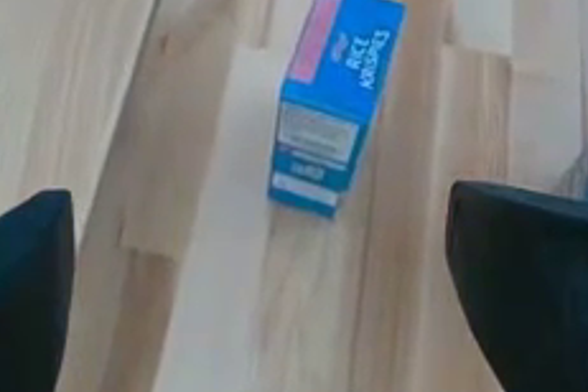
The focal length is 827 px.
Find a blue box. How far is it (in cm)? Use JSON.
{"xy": [339, 100], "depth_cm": 37.8}
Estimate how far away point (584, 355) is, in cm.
7.5
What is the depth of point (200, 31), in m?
0.546
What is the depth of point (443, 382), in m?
0.425
